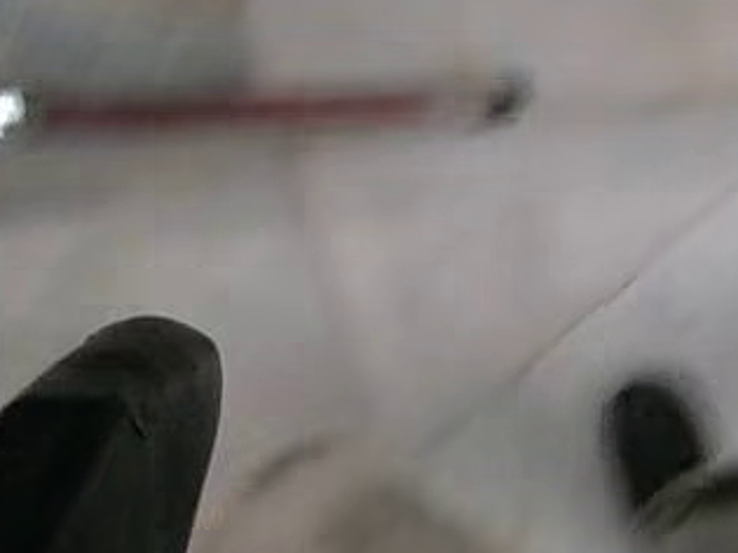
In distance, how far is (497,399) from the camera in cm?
63.4

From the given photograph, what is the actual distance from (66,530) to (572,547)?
60.8cm

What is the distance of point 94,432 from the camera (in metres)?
0.072

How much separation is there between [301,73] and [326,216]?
96mm

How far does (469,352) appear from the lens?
2.086 ft

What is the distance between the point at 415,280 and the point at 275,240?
99 millimetres

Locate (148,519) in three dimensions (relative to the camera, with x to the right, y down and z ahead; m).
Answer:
(-0.018, 0.020, 0.080)

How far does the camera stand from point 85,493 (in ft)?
0.221

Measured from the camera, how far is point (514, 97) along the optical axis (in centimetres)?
61.4

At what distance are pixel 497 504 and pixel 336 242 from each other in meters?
0.208

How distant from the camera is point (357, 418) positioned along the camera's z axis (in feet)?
2.136

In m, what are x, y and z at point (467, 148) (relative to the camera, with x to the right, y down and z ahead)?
(0.066, -0.083, 0.628)

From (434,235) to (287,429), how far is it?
0.167m

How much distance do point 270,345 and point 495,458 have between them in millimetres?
171

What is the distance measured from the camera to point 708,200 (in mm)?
602

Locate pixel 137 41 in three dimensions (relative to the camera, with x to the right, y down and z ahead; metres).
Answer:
(-0.155, -0.158, 0.667)

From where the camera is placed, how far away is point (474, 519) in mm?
639

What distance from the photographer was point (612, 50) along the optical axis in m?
0.607
